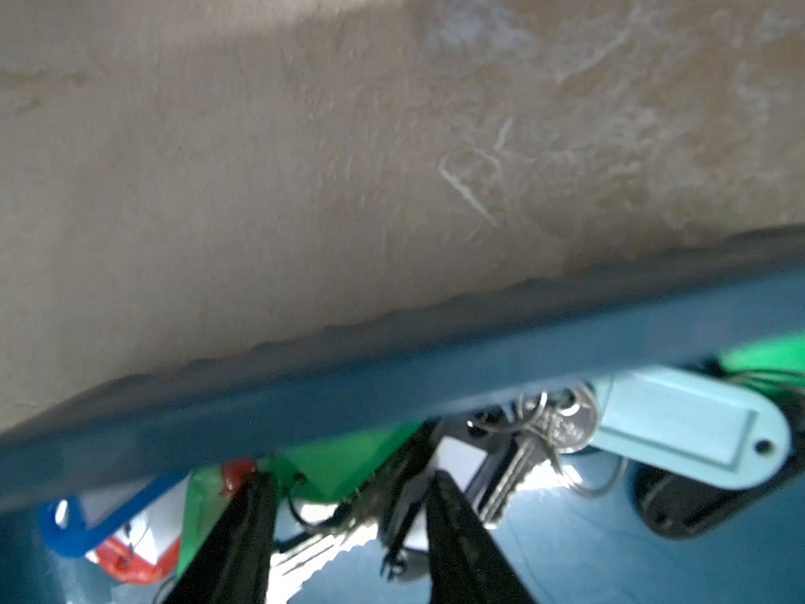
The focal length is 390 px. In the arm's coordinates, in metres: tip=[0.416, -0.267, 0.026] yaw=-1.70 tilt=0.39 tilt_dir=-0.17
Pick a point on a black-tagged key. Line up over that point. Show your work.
Black-tagged key: pixel (682, 505)
Where the gripper would land: (352, 490)
Offset right in the picture ≈ 0.081 m
Offset up in the picture ≈ -0.005 m
Picture right, in the arm's axes = (cos(yaw), sin(yaw)) = (cos(-1.70), sin(-1.70)) = (-0.129, -0.992)
Picture up, in the arm's axes = (-sin(yaw), cos(yaw)) = (0.992, -0.129)
Move = offset right * picture right + offset up * picture up = 0.081 * (-0.129, -0.992) + (-0.005) * (0.992, -0.129) = (-0.015, -0.080) m
New position = tip + move = (0.416, -0.267) + (-0.015, -0.080) = (0.401, -0.347) m
Length of the move = sqrt((-0.015)^2 + (-0.080)^2) = 0.081 m
Already lined up (within 0.02 m)? 0.081 >= 0.02, so no
